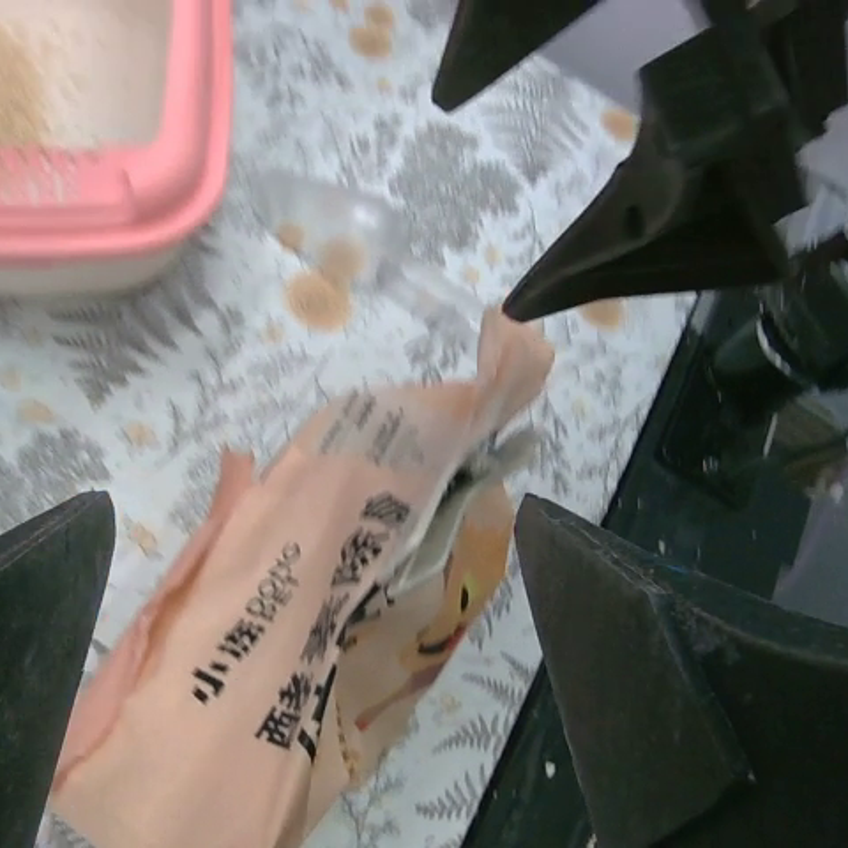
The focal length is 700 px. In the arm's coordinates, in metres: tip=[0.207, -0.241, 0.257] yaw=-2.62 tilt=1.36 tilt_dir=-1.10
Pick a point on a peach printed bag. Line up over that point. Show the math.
Peach printed bag: pixel (196, 742)
Spot straight below the gripper: (250, 616)
Gap right in the image ≈ -0.015 m
Gap up in the image ≈ -0.041 m
Image right, in the arm's axes = (cos(yaw), sin(yaw)) = (cos(-2.62), sin(-2.62)) = (-0.867, -0.498)
Image up, in the arm's axes = (-sin(yaw), cos(yaw)) = (0.498, -0.867)
Move = gap right × image right + gap up × image up = -0.015 × (-0.867, -0.498) + (-0.041) × (0.498, -0.867) = (-0.007, 0.043) m
New position = tip + move = (0.207, -0.241) + (-0.007, 0.043) = (0.200, -0.198) m
Distance to move = √((-0.007)² + 0.043²) = 0.044 m
Lined up already (within 0.02 m)? 0.044 ≥ 0.02, so no
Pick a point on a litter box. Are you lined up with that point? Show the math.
Litter box: pixel (85, 212)
Spot straight below the gripper: (250, 616)
Gap right in the image ≈ -0.090 m
Gap up in the image ≈ 0.207 m
Image right, in the arm's axes = (cos(yaw), sin(yaw)) = (cos(-2.62), sin(-2.62)) = (-0.867, -0.498)
Image up, in the arm's axes = (-sin(yaw), cos(yaw)) = (0.498, -0.867)
Move = gap right × image right + gap up × image up = -0.090 × (-0.867, -0.498) + 0.207 × (0.498, -0.867) = (0.181, -0.135) m
New position = tip + move = (0.207, -0.241) + (0.181, -0.135) = (0.388, -0.376) m
Distance to move = √(0.181² + (-0.135)²) = 0.226 m
Lined up (within 0.02 m)? 0.226 ≥ 0.02, so no
